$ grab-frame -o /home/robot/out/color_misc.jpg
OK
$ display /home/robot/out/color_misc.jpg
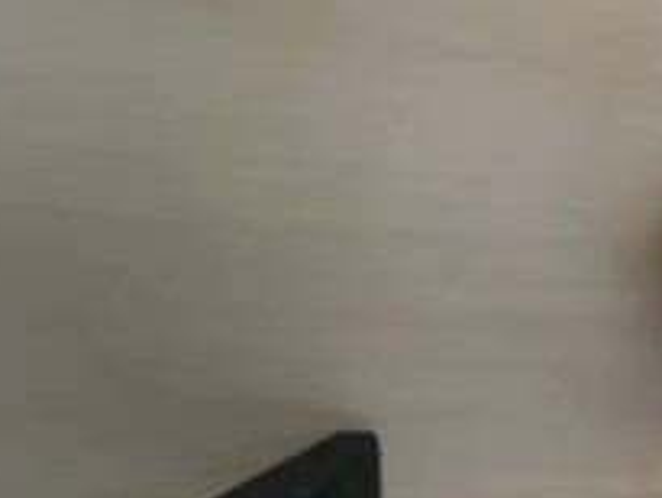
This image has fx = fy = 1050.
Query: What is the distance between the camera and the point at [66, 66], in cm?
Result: 9.2
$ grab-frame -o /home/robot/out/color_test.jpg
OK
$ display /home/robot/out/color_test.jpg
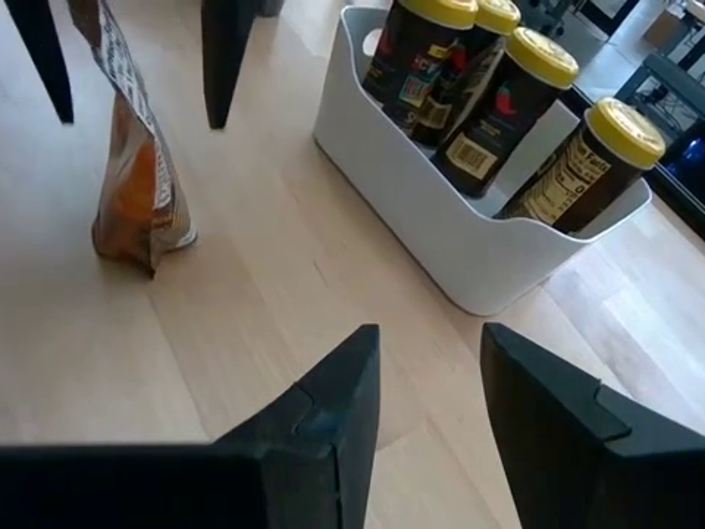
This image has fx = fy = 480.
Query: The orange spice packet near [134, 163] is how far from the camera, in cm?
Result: 18.3
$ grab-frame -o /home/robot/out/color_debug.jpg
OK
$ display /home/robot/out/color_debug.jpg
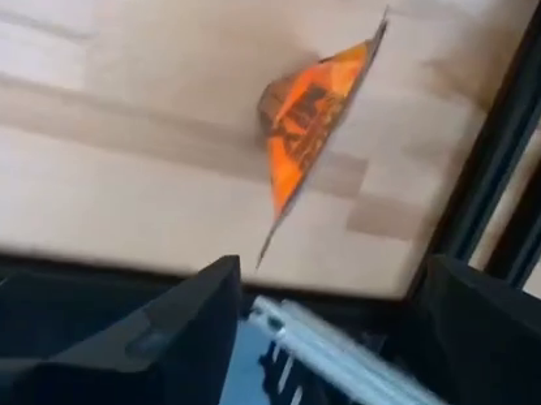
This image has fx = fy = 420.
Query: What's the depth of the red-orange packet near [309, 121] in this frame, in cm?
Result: 17.7
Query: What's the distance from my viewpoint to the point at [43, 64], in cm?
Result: 20.5
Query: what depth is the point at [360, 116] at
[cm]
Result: 23.9
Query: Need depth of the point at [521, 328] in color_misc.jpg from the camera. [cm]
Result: 10.7
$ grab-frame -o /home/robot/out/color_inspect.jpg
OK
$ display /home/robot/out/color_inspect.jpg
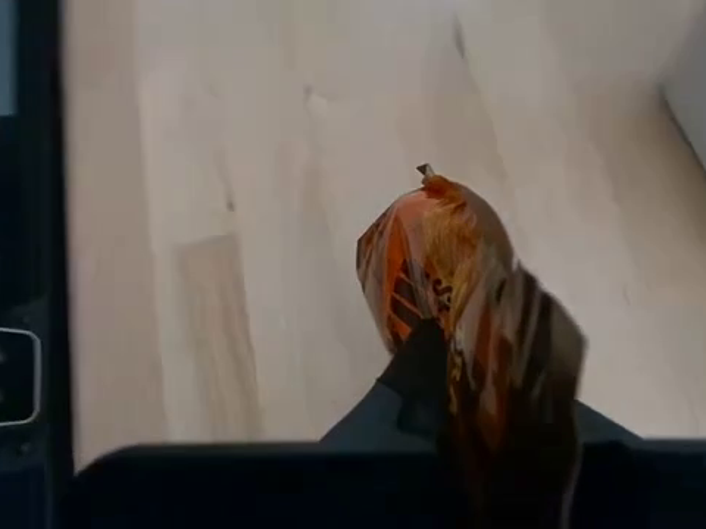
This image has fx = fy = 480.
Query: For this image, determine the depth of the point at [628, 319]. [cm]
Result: 20.9
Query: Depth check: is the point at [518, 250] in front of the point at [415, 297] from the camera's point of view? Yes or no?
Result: no
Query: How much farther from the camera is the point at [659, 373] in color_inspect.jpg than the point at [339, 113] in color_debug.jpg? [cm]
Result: 4.0
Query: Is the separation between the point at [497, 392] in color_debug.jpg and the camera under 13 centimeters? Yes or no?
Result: yes
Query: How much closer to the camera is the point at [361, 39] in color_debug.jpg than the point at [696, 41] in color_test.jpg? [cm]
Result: 252.8
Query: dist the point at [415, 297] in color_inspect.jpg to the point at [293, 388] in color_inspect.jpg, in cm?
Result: 13.4
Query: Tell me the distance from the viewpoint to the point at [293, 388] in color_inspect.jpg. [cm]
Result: 23.1
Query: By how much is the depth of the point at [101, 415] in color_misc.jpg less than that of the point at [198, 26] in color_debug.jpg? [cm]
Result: 10.0
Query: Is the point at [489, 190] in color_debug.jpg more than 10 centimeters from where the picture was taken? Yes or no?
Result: yes
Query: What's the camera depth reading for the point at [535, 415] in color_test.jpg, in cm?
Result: 8.1
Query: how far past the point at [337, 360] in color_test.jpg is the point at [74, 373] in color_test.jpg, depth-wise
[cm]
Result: 10.4
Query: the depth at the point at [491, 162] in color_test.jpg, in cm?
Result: 31.5
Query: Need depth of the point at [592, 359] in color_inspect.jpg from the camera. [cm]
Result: 20.8
